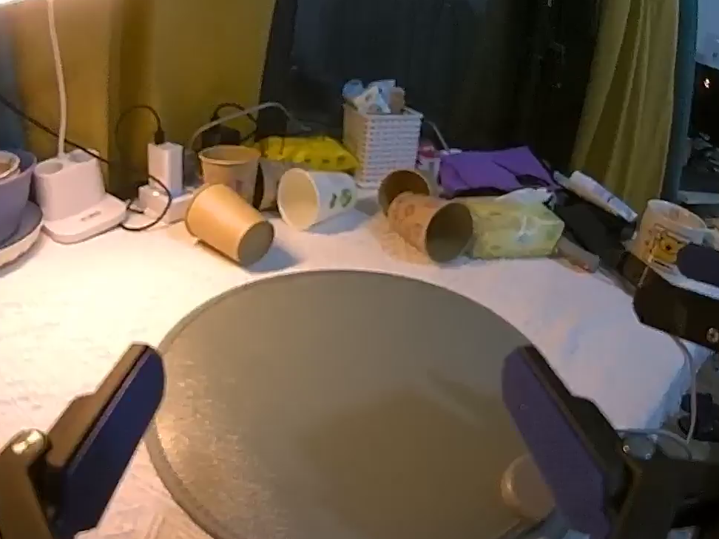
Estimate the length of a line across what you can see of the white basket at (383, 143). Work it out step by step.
True size ≈ 11.5 cm
Edge pixels: (345, 144), (417, 150)
Size in pixels = sqrt((417 - 345)^2 + (150 - 144)^2) = 72 px
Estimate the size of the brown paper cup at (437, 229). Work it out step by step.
True size ≈ 10.0 cm
Edge pixels: (389, 219), (471, 236)
Size in pixels = sqrt((471 - 389)^2 + (236 - 219)^2) = 84 px
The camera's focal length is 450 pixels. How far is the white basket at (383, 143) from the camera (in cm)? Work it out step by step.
Depth = focal length * true size / size in pixels = 450 * 11.5 / 72 = 71.9 cm
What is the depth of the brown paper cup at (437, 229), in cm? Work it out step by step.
Depth = focal length * true size / size in pixels = 450 * 10.0 / 84 = 53.6 cm
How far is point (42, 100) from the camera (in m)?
0.451
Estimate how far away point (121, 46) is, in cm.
48.8
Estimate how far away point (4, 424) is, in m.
0.227
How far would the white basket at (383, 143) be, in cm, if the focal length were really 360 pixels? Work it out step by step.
Depth = focal length * true size / size in pixels = 360 * 11.5 / 72 = 57.5 cm
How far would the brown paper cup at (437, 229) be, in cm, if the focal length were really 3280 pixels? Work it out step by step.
Depth = focal length * true size / size in pixels = 3280 * 10.0 / 84 = 390.5 cm
